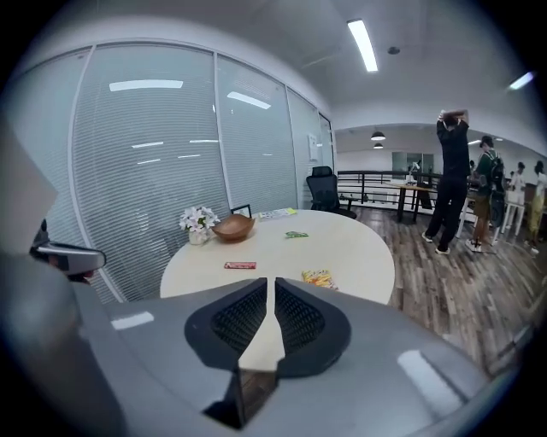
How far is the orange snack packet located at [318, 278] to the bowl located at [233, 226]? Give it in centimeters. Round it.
57
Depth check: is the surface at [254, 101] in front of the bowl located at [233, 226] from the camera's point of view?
no
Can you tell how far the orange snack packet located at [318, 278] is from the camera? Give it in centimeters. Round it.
31
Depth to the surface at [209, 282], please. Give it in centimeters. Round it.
36
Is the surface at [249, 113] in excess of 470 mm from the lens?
yes
